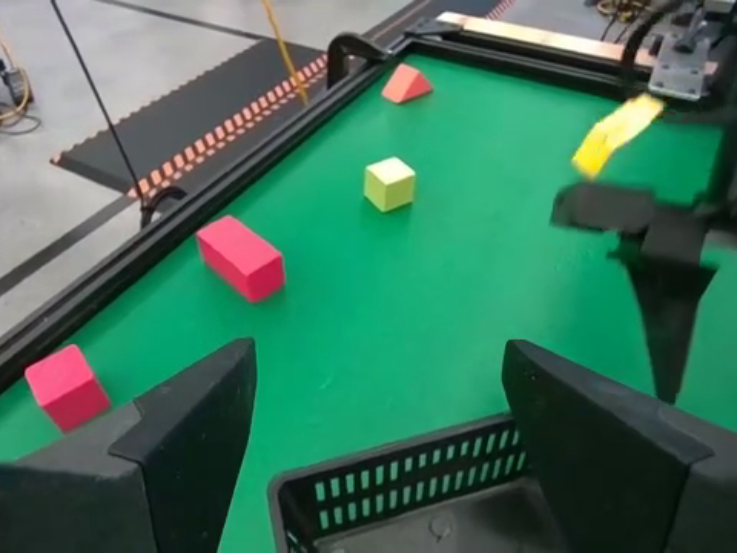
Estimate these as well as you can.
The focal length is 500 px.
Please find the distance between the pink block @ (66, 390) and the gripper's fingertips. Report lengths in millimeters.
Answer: 228 mm
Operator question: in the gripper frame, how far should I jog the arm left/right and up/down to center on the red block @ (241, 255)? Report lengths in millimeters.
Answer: 76 mm left / 45 mm down
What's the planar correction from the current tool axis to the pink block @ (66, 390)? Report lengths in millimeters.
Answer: 157 mm left / 93 mm down
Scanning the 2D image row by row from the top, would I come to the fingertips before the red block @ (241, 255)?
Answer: no
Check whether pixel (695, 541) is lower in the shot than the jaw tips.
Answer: yes
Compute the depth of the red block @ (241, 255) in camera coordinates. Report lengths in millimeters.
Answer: 342 mm
